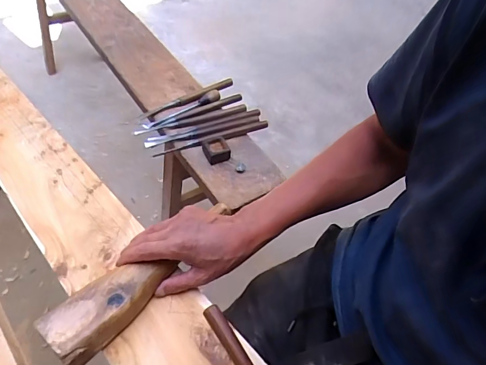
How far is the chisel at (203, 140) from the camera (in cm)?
82.5
